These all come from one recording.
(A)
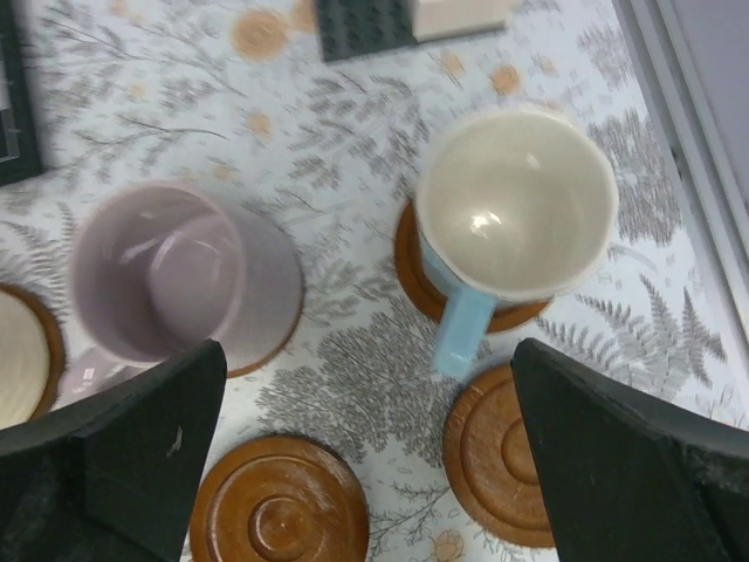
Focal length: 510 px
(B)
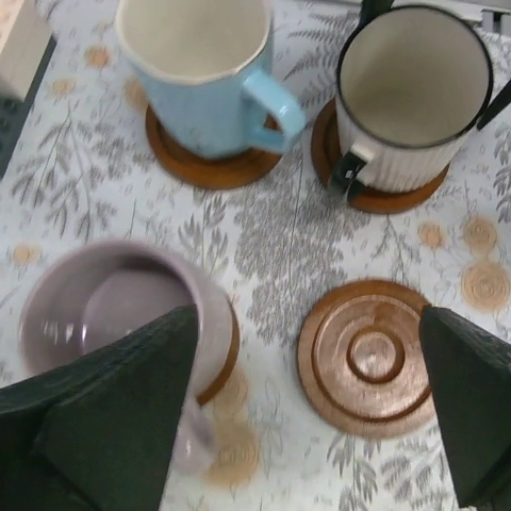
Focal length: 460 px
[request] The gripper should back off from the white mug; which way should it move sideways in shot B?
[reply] left
